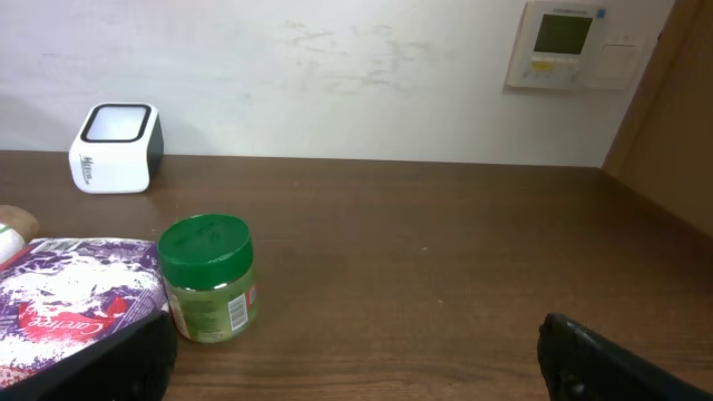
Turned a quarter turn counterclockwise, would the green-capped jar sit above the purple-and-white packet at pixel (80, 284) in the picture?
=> yes
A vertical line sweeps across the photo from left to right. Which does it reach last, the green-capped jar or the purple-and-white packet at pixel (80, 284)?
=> the green-capped jar
